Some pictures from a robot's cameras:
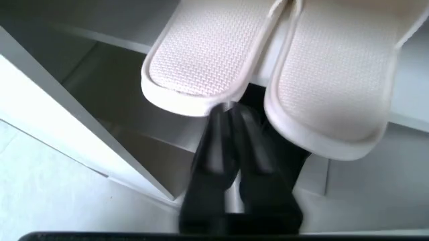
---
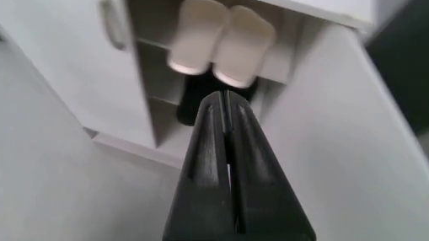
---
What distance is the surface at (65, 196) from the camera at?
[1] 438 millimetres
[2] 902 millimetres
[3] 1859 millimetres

2

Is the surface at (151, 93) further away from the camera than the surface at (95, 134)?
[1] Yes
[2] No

2

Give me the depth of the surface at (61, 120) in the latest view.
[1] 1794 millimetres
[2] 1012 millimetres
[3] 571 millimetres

2

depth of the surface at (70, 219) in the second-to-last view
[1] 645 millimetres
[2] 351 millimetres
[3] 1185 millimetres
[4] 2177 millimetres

1

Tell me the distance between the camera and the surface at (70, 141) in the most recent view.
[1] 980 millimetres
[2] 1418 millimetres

1

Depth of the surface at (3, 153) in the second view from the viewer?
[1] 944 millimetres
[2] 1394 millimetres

1

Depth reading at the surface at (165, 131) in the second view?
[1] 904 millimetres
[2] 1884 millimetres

1

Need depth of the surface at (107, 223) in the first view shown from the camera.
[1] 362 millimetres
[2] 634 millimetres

2

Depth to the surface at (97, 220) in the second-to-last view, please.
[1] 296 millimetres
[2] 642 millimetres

2

